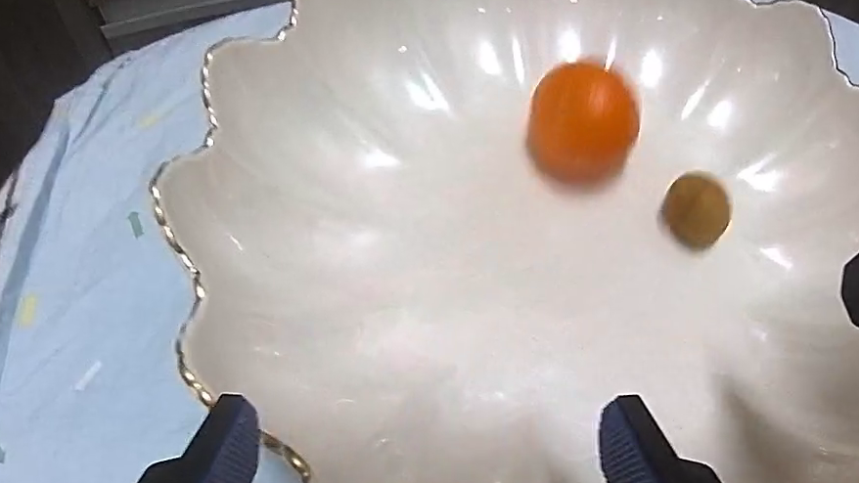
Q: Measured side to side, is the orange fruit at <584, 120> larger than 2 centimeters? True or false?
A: True
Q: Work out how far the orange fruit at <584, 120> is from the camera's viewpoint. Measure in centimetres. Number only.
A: 21.4
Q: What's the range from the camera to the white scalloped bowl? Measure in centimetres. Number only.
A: 21.7
